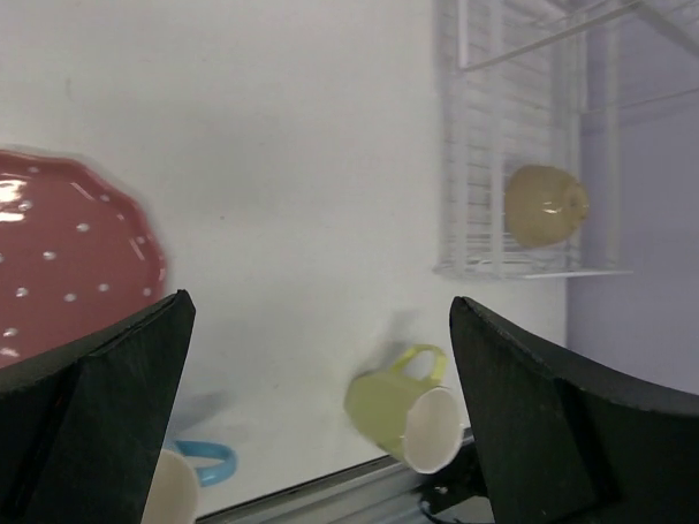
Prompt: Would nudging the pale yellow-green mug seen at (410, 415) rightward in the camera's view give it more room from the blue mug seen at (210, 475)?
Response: yes

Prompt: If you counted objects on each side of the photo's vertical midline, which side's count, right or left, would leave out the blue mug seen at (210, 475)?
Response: right

